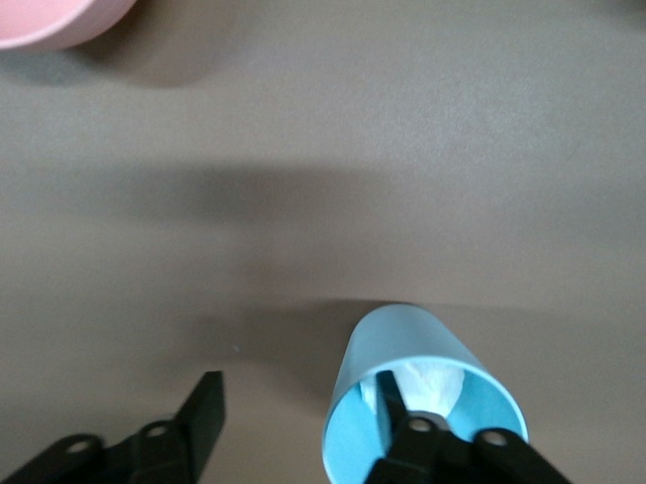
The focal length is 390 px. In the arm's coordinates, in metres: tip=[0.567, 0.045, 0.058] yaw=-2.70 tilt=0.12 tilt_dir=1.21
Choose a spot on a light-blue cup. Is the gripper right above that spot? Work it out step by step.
Light-blue cup: at (400, 335)
Where the gripper would land: (315, 324)
Offset right in the image ≈ 0.043 m
Offset up in the image ≈ 0.020 m, ignoring height (the point only appears below the landing spot because of the viewpoint)
Image right, in the arm's axes = (cos(yaw), sin(yaw)) = (cos(-2.70), sin(-2.70)) = (-0.904, -0.427)
Image up, in the arm's axes = (-sin(yaw), cos(yaw)) = (0.427, -0.904)
Move = offset right × image right + offset up × image up = 0.043 × (-0.904, -0.427) + 0.020 × (0.427, -0.904) = (-0.030, -0.036) m
Goal = tip + move = (0.567, 0.045) + (-0.030, -0.036) = (0.537, 0.009) m
Distance to move = √((-0.030)² + (-0.036)²) = 0.047 m
Lined up (within 0.02 m)? 0.047 ≥ 0.02, so no
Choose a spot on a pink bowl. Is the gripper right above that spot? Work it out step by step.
Pink bowl: at (34, 19)
Where the gripper would land: (315, 324)
Offset right in the image ≈ -0.131 m
Offset up in the image ≈ 0.163 m
Image right, in the arm's axes = (cos(yaw), sin(yaw)) = (cos(-2.70), sin(-2.70)) = (-0.904, -0.427)
Image up, in the arm's axes = (-sin(yaw), cos(yaw)) = (0.427, -0.904)
Move = offset right × image right + offset up × image up = -0.131 × (-0.904, -0.427) + 0.163 × (0.427, -0.904) = (0.188, -0.091) m
Goal = tip + move = (0.567, 0.045) + (0.188, -0.091) = (0.755, -0.046) m
Distance to move = √(0.188² + (-0.091)²) = 0.209 m
Lined up (within 0.02 m)? 0.209 ≥ 0.02, so no
